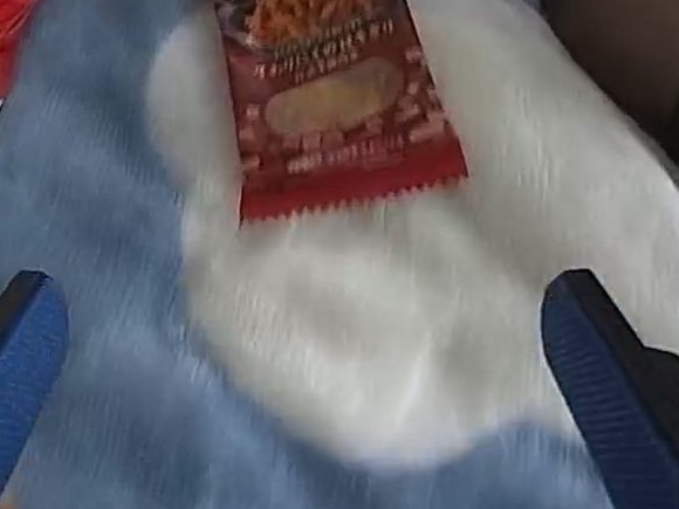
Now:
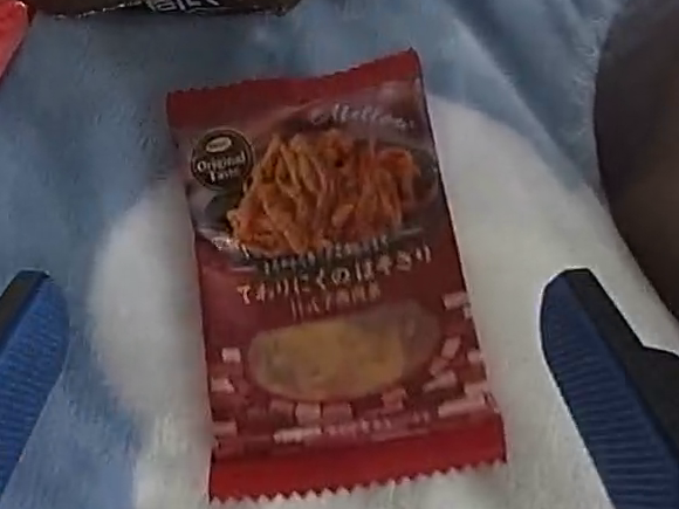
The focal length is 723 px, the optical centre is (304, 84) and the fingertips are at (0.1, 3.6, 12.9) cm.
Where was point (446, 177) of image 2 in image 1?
out of view
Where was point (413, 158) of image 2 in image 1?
out of view
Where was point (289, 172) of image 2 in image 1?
out of view
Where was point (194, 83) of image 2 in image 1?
out of view
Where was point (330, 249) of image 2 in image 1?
[321, 33]
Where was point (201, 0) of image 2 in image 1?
out of view
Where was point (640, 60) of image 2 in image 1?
out of view
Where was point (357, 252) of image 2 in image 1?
[340, 32]
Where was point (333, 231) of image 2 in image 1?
[322, 21]
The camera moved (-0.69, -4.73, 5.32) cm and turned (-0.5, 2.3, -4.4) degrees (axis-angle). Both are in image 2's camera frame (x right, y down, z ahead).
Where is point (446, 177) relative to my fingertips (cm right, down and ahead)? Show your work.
Same point in image 1: out of view, so can't triangulate
Depth by eye: about 15.2 cm
Right of the camera = (x - centre x) * depth / focal length = (446 - 304) * 15.2 / 723 = 3.0 cm
Down from the camera = (y - centre y) * depth / focal length = (177 - 84) * 15.2 / 723 = 2.0 cm
From the fingertips = (right, down, depth) - fingertips = (3.0, 2.0, 15.2) - (0.1, 3.6, 12.9) = (2.9, -1.6, 2.3) cm
Between the fingers? no
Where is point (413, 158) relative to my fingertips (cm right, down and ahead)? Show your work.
Same point in image 1: out of view, so can't triangulate
Depth by eye: about 14.2 cm
Right of the camera = (x - centre x) * depth / focal length = (413 - 304) * 14.2 / 723 = 2.1 cm
Down from the camera = (y - centre y) * depth / focal length = (158 - 84) * 14.2 / 723 = 1.5 cm
From the fingertips = (right, down, depth) - fingertips = (2.1, 1.5, 14.2) - (0.1, 3.6, 12.9) = (2.0, -2.1, 1.3) cm
Between the fingers? no
